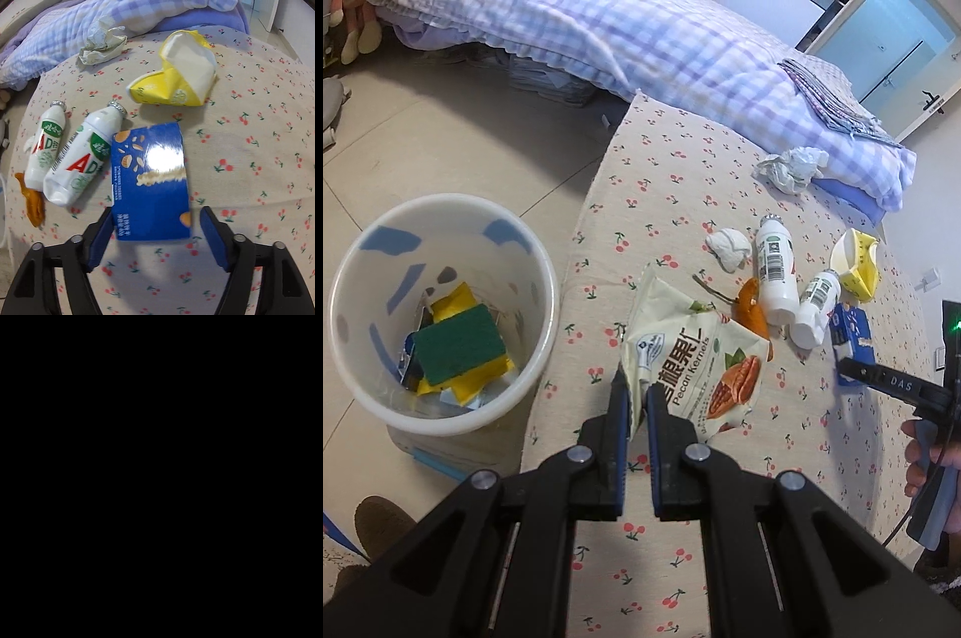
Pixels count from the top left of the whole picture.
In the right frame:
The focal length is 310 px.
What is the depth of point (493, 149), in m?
0.599
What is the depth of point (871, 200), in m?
0.395
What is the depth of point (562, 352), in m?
0.198
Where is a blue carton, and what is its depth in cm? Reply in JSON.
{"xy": [854, 334], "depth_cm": 27.4}
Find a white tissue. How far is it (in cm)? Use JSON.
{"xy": [728, 248], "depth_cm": 25.6}
